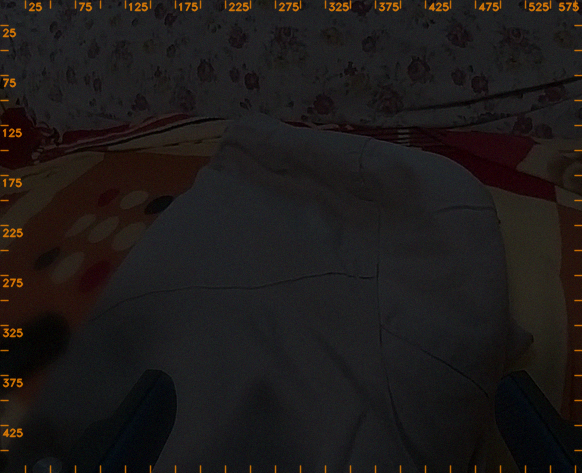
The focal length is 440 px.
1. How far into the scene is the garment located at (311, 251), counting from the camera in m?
0.202 m.
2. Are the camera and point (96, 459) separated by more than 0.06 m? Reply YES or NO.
YES.
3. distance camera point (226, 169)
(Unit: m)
0.275 m.
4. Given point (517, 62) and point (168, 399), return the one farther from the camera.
Point (517, 62).
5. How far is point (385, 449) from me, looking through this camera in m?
0.116 m.
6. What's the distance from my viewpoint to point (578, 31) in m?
0.351 m.
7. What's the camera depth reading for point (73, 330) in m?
0.280 m.
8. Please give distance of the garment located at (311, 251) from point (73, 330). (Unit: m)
0.193 m.
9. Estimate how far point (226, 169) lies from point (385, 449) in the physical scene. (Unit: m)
0.202 m.
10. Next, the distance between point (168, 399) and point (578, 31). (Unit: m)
0.489 m.
